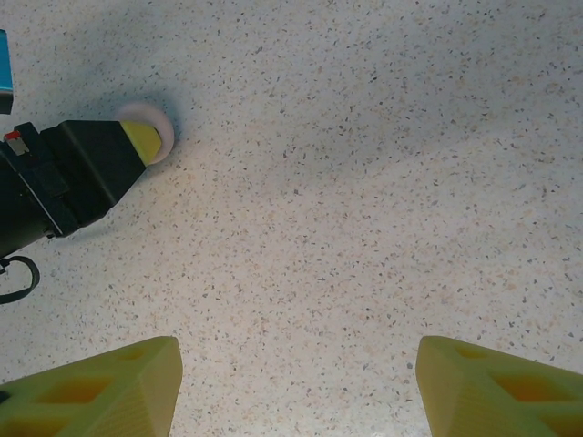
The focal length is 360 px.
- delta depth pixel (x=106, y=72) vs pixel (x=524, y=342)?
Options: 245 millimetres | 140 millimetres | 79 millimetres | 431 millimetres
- 140 millimetres
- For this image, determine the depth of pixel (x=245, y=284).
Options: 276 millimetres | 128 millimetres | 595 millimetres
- 276 millimetres
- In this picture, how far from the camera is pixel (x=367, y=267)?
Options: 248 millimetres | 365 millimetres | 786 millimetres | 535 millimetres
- 248 millimetres
